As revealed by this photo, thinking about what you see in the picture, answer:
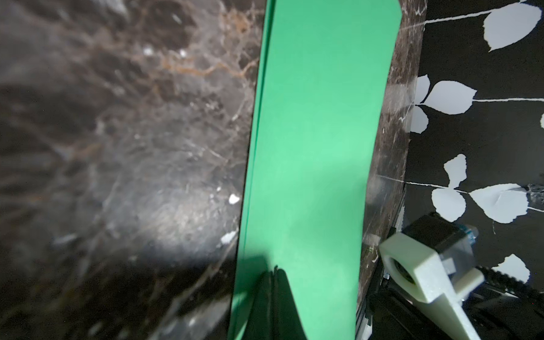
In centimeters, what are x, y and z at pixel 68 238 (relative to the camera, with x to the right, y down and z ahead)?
(-4.1, 1.3, 4.0)

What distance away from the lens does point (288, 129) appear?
86 millimetres

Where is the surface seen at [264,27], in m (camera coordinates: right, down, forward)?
(-0.003, -0.046, 0.069)

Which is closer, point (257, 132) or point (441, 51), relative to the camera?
point (257, 132)

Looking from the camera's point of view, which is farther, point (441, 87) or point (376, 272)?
point (441, 87)

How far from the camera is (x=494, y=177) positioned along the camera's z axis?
0.52 m

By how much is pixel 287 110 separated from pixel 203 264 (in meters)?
0.06

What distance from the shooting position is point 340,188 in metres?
0.13

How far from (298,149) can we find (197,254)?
0.185 ft

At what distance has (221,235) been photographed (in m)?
0.07

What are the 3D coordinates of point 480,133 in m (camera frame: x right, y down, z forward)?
(0.506, -0.083, 0.503)

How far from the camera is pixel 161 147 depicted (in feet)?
0.17

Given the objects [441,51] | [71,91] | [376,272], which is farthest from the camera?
[441,51]

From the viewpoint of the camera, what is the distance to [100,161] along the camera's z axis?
4.2 cm

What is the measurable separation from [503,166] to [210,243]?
2.373 feet

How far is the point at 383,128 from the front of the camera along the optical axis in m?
0.24

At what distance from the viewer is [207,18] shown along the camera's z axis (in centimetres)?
5.4

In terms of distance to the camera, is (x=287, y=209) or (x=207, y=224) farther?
(x=287, y=209)

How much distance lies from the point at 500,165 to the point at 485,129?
0.09 meters

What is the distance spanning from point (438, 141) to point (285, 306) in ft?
2.19

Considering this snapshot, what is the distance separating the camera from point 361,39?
12.2cm

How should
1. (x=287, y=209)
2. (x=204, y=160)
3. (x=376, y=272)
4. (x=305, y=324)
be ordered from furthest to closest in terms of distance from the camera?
(x=376, y=272) → (x=305, y=324) → (x=287, y=209) → (x=204, y=160)

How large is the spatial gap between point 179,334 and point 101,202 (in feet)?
0.15
